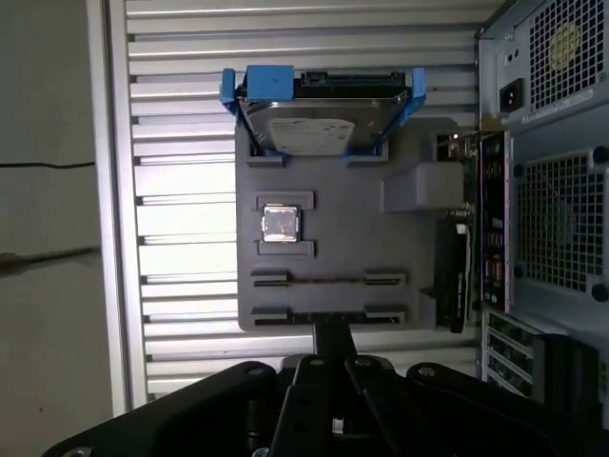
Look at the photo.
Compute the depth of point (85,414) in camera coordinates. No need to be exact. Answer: 1.20 m
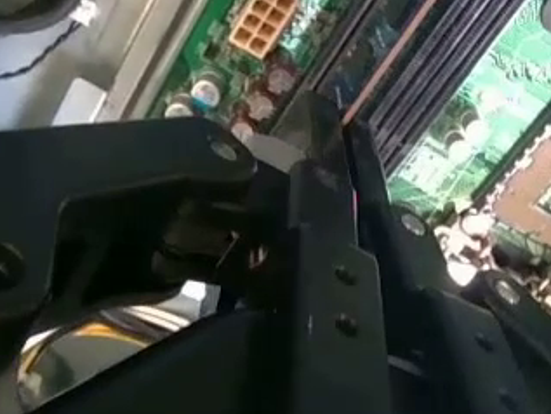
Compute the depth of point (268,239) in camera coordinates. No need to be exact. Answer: 0.11 m
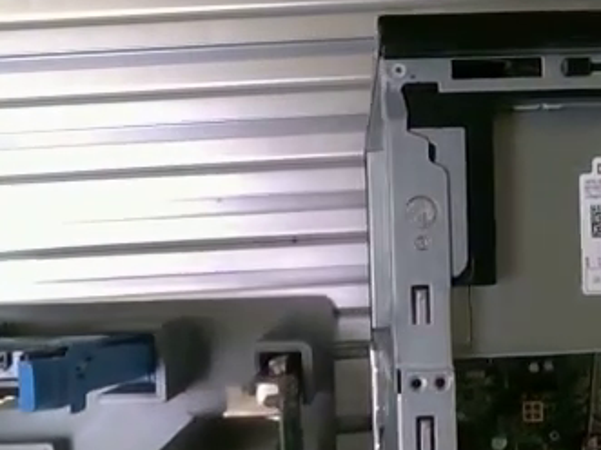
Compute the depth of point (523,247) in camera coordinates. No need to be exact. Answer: 0.22 m
